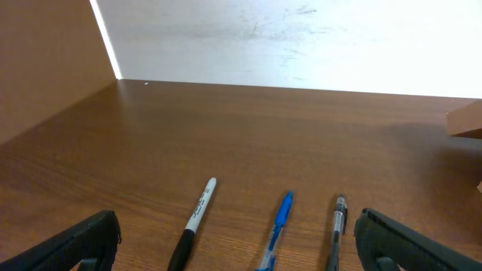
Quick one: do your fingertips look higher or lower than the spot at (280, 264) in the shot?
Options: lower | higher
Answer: higher
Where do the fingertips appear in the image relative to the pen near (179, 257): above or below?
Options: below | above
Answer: above
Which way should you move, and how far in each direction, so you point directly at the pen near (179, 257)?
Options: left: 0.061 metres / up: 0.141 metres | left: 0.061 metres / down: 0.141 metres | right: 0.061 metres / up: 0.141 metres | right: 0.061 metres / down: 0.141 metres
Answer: left: 0.061 metres / down: 0.141 metres
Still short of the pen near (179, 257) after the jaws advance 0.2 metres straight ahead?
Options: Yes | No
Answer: No
